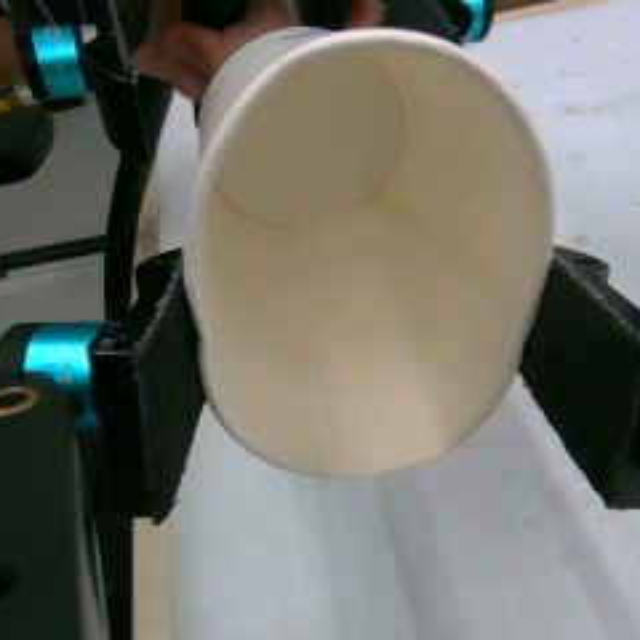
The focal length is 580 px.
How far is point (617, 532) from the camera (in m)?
0.179
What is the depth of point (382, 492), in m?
0.200
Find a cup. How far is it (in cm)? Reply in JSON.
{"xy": [356, 332], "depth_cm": 13.0}
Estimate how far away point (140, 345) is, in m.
0.071
